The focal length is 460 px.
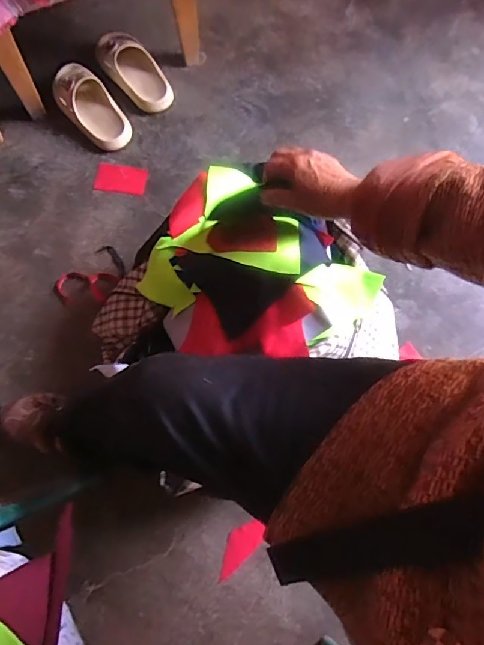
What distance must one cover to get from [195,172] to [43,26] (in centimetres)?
53.6

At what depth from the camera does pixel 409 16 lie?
1.02m

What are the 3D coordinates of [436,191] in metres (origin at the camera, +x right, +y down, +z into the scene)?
(0.173, -0.117, 0.409)

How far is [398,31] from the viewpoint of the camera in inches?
39.62

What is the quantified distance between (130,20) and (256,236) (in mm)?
753

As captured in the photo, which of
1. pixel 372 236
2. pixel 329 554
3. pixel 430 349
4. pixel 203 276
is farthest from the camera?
pixel 430 349

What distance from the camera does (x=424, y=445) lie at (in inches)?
13.81

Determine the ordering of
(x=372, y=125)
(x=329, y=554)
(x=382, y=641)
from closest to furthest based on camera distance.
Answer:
(x=382, y=641)
(x=329, y=554)
(x=372, y=125)

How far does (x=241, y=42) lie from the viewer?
1.02 meters

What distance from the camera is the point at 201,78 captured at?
985 millimetres

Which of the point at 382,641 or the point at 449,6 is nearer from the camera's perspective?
the point at 382,641

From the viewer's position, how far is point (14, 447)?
2.478 feet

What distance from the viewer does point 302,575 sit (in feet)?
1.21

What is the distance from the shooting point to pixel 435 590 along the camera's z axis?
0.28 m

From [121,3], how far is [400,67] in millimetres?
628

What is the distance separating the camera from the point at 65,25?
1.05m

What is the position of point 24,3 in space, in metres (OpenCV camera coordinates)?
(-0.310, -0.453, 0.653)

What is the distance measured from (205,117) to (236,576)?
0.86 meters

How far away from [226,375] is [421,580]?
204mm

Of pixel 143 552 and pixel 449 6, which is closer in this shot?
pixel 143 552

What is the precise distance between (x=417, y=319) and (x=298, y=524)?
1.775 feet

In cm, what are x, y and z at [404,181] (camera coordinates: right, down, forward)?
(15.3, -13.3, 43.3)

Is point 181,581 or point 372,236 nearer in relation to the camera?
point 372,236
